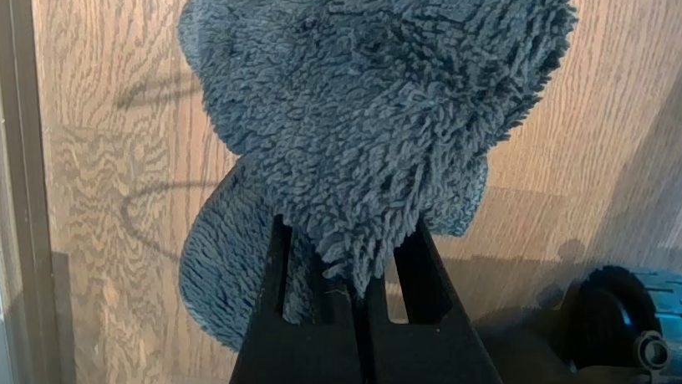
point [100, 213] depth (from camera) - 0.54 m
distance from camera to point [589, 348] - 0.54 m
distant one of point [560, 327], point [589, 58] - point [560, 327]
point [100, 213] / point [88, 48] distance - 0.17 m
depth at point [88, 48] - 0.46 m
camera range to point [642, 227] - 0.58 m
